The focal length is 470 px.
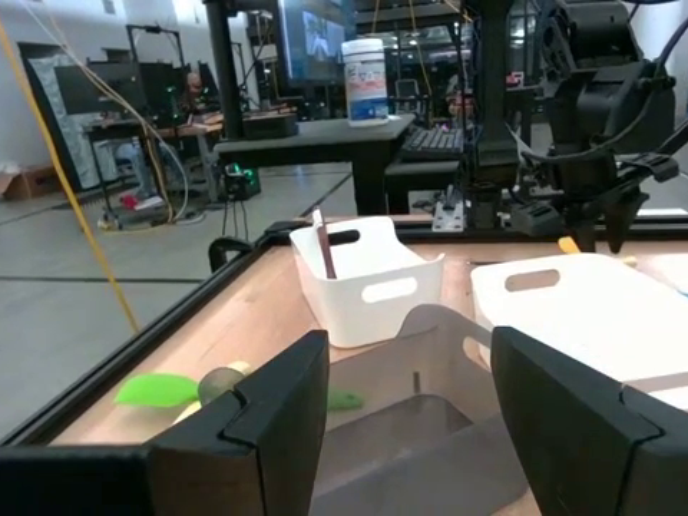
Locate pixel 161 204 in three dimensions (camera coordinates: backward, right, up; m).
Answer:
(-4.725, -1.827, 0.538)

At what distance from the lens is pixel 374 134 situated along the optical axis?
1.129 metres

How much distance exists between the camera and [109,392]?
17.72 inches

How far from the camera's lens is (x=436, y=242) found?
0.755m

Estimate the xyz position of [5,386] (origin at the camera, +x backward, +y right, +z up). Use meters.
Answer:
(-2.111, -1.512, -0.574)

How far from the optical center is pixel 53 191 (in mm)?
6084

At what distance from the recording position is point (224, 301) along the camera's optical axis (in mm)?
624

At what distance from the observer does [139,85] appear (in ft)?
13.723

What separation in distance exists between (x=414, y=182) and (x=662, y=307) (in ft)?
2.535

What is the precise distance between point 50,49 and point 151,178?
53.57 inches

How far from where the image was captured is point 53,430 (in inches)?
15.50

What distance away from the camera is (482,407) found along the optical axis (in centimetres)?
33.3

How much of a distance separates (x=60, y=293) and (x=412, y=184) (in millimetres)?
2904

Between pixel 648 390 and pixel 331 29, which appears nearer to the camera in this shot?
pixel 648 390

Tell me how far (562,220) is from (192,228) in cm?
416.6

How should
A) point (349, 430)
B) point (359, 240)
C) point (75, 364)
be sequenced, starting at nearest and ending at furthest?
point (349, 430) → point (359, 240) → point (75, 364)

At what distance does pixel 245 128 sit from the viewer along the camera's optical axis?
1181mm

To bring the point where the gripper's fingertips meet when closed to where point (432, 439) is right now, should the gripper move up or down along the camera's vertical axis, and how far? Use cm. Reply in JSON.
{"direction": "down", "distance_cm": 11.6}

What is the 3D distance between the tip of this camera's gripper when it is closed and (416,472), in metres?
0.160

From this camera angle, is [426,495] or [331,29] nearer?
[426,495]

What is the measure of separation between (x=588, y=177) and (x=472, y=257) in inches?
9.14

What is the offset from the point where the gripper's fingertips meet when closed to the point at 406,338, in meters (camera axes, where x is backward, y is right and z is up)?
(-0.265, 0.036, -0.046)

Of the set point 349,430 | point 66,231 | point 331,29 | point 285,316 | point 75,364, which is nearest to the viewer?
point 349,430

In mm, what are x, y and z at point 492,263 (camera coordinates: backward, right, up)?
(-655, 212, -7)

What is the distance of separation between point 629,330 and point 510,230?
1.213 feet

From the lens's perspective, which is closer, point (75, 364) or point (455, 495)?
point (455, 495)

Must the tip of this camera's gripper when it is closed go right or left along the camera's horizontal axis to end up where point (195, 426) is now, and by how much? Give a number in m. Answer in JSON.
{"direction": "left", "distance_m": 0.035}
